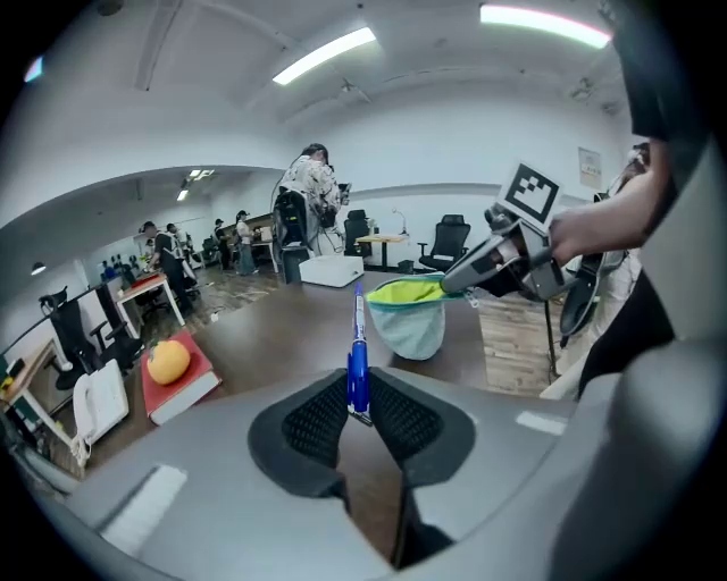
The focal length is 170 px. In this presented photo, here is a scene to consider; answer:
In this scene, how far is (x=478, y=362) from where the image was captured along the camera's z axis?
28.8 cm

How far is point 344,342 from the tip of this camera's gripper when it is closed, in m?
0.306

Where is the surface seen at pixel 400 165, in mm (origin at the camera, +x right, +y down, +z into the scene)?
(655, -1904, 2303)

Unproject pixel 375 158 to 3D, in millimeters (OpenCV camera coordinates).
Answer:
(278, -2105, 2405)

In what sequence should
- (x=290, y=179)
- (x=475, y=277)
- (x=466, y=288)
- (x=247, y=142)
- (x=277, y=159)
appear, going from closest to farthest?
(x=475, y=277)
(x=466, y=288)
(x=290, y=179)
(x=247, y=142)
(x=277, y=159)

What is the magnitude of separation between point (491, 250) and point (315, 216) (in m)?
1.059

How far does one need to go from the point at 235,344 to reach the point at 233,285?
373.7 cm

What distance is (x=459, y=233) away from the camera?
2.199 meters

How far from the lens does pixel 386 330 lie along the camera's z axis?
288 mm

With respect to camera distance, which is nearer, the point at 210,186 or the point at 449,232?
the point at 449,232

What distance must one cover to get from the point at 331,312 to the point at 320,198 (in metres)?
0.840

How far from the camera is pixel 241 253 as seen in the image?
3.857 m

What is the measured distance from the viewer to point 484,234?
2186mm

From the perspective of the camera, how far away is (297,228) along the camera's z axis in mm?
1060

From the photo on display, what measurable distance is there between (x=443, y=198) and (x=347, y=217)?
5.635 feet

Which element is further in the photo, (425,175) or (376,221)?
(376,221)

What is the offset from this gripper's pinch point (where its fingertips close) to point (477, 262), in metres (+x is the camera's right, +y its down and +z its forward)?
(0.135, -0.082, 0.070)

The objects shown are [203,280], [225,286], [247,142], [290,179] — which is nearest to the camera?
[290,179]

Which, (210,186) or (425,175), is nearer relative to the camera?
(425,175)

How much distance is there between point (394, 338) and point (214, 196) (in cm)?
721.3

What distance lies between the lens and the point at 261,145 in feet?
7.422

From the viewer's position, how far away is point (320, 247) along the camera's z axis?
1125mm

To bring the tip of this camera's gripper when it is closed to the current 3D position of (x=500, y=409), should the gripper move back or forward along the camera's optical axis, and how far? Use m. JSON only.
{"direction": "back", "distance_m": 0.067}

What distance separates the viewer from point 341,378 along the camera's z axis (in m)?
0.099

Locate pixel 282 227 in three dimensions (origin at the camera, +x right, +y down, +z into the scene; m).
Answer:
(-0.534, -0.416, 1.108)

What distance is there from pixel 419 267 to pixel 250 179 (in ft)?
15.329

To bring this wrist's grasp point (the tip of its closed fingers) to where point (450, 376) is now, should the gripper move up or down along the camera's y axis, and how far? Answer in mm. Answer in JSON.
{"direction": "down", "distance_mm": 113}
